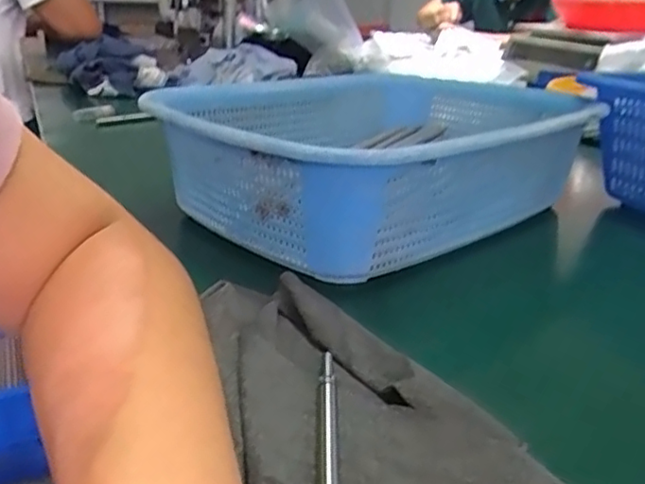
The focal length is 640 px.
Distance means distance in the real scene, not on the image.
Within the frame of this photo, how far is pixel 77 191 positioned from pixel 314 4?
2.866 feet

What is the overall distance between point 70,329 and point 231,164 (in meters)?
0.177

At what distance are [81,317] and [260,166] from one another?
161mm

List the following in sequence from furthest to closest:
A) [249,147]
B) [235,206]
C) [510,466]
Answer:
[235,206], [249,147], [510,466]

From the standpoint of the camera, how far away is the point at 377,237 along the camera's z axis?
374mm

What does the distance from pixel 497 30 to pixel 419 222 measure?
34.23 inches

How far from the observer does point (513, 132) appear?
15.55 inches

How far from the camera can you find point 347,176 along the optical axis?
334 millimetres

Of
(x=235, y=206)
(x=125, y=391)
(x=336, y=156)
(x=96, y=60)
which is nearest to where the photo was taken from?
(x=125, y=391)

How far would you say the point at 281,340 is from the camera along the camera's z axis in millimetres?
314

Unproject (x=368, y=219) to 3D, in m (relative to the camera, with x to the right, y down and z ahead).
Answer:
(0.026, -0.013, 0.360)

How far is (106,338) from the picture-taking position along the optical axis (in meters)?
0.216

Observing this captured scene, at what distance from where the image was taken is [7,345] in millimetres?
1217

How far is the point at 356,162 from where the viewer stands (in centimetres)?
32.4

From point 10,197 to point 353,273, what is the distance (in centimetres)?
19.6

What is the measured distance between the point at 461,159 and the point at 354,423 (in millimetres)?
178

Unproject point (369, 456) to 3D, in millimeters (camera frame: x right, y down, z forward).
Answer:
(18, 82, 242)

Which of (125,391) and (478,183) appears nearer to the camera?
(125,391)

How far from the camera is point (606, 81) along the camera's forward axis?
0.479 m

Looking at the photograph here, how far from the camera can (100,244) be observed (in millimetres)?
262

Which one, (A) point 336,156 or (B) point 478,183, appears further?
(B) point 478,183

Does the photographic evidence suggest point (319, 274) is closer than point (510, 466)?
No

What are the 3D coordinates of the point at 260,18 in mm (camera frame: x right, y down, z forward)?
(-142, -512, 1457)
